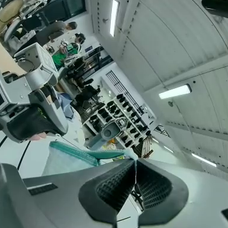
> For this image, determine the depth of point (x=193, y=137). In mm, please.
2539 mm
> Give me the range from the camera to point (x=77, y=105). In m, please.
3.449 m
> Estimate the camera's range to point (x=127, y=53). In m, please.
3.020 m
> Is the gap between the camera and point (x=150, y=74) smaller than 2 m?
nope
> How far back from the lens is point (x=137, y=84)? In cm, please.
391.7 cm
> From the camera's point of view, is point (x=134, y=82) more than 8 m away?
nope
